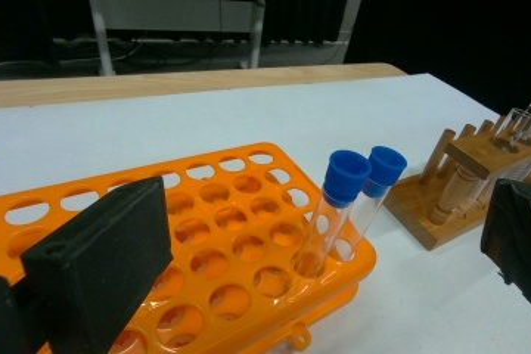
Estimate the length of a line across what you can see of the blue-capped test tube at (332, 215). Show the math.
Real size ≈ 1.4 cm
Edges: (315, 207), (345, 221)
Apparent size = √((345 − 315)² + (221 − 207)²) = 33 px
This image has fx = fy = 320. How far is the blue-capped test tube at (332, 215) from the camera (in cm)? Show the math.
Distance = focal length × real size / apparent size = 320 × 1.4 / 33 = 13.6 cm
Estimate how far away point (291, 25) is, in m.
2.330
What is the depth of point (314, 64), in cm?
224.4
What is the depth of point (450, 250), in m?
0.265
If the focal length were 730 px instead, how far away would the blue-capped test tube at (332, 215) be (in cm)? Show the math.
Distance = focal length × real size / apparent size = 730 × 1.4 / 33 = 31.0 cm
